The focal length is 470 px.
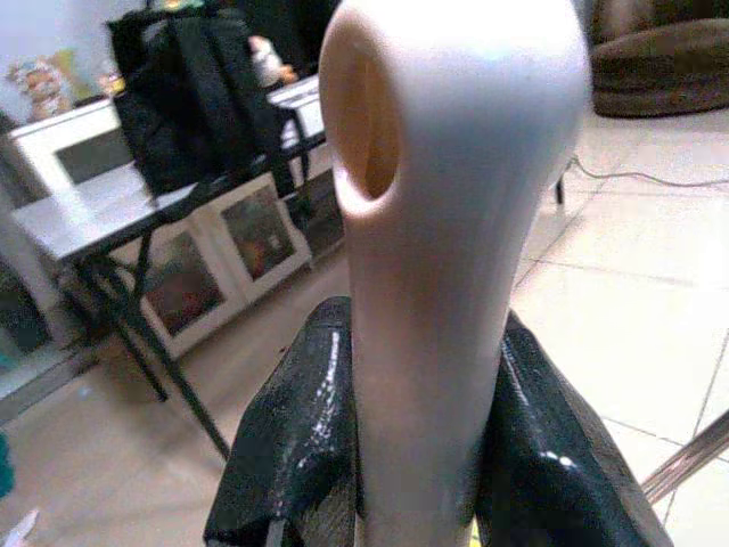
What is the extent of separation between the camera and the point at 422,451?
0.063 m

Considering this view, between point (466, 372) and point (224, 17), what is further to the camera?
point (224, 17)

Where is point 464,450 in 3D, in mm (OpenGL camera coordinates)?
(13, -24, -63)

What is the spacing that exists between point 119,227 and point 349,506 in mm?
815

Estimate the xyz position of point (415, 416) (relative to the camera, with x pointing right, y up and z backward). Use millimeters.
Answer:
(6, -19, -61)

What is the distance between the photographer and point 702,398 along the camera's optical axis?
86.0 cm

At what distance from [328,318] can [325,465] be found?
0.076 ft

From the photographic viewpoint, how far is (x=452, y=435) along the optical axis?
6.2 centimetres

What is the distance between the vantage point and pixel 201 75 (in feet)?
2.364

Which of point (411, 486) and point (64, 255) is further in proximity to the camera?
point (64, 255)

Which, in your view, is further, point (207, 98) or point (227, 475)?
point (207, 98)

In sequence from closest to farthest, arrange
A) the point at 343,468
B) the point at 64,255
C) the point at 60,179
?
the point at 343,468, the point at 64,255, the point at 60,179

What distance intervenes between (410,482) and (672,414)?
0.989 metres

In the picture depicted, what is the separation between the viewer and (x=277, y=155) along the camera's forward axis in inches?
31.68

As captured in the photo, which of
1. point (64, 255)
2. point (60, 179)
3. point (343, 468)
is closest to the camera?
point (343, 468)

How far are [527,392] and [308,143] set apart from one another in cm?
84.7

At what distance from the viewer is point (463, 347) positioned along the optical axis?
5.6 cm

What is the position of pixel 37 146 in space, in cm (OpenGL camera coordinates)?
(-84.3, 32.1, -117.4)

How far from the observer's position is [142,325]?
833 mm

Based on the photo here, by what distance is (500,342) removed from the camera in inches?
2.40

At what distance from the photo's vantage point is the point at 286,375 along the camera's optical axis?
0.208 feet
